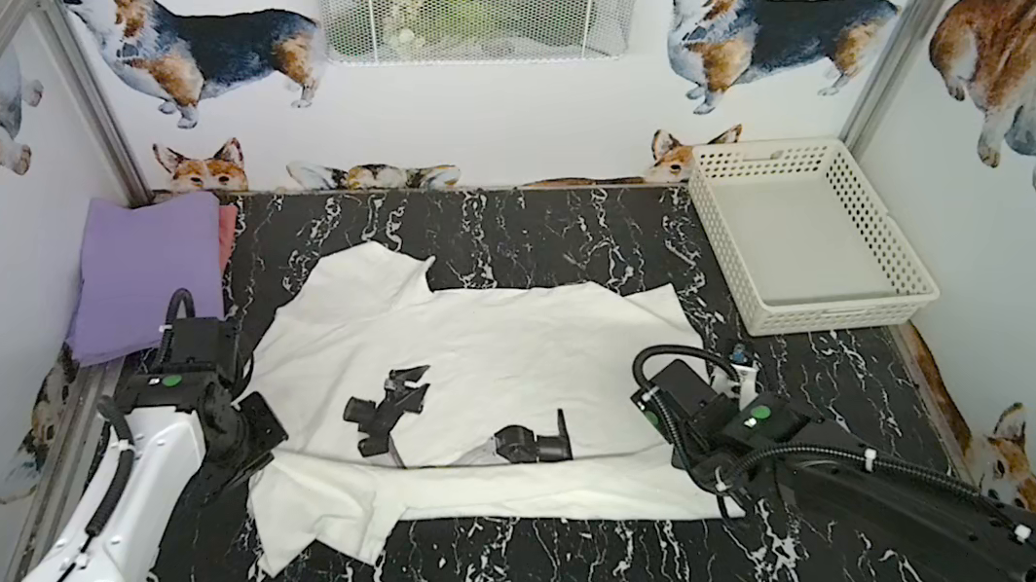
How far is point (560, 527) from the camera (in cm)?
88.1
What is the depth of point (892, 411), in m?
0.976
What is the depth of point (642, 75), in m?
1.121
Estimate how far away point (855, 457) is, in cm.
53.5
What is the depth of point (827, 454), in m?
0.559
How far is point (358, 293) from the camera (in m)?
1.114
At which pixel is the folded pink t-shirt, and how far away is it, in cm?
(228, 214), 118.3 cm
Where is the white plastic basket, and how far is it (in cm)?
(804, 241), 112.5 cm
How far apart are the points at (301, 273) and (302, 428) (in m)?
0.267
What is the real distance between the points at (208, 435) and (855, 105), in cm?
107.7
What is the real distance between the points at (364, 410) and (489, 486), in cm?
20.7
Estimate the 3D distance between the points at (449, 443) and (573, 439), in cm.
16.2
